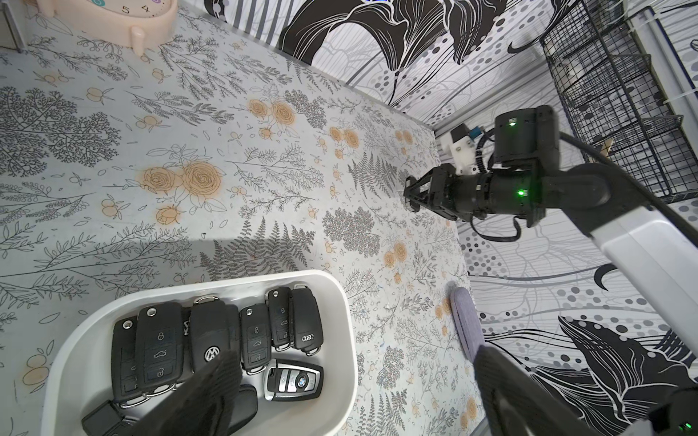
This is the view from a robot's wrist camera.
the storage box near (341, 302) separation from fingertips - 23 cm.
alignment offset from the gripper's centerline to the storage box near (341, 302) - Left 1 cm / down 15 cm.
